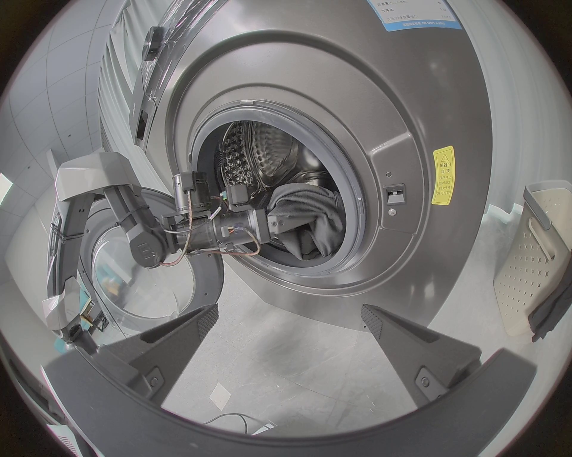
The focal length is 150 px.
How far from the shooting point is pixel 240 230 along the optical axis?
0.212m

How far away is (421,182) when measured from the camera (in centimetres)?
10.9

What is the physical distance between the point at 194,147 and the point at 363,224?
274mm

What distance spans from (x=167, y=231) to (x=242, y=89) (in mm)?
201

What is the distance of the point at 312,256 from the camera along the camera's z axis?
0.304m

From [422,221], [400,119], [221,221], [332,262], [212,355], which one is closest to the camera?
[400,119]

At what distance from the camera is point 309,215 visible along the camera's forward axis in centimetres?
23.1

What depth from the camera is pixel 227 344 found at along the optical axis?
54.7 centimetres

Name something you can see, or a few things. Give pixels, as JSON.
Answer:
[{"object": "basket", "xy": [531, 256]}]

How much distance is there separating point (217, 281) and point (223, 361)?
1.362 ft

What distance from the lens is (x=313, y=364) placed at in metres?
0.379

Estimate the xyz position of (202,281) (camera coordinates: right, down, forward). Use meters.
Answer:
(-0.231, 0.150, 0.380)

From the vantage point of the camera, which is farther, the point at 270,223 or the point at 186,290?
the point at 186,290

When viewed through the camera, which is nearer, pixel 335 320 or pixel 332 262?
pixel 332 262

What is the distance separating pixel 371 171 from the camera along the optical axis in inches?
5.23

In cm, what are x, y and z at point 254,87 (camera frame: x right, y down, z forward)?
(-3.3, -14.5, 12.3)

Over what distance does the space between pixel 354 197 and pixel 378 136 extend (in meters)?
0.066

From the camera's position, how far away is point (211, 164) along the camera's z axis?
0.278 metres
